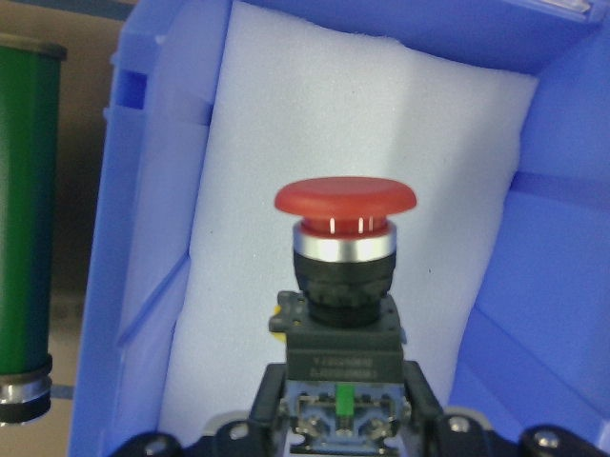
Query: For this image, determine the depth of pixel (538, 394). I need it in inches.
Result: 8.5 in
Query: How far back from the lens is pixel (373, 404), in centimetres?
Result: 12.5 cm
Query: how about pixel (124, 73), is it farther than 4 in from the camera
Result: Yes
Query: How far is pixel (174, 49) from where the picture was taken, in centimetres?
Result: 14.9 cm
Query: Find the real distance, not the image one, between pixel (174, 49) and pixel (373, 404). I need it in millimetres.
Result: 129 mm
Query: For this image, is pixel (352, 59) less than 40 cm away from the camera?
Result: Yes
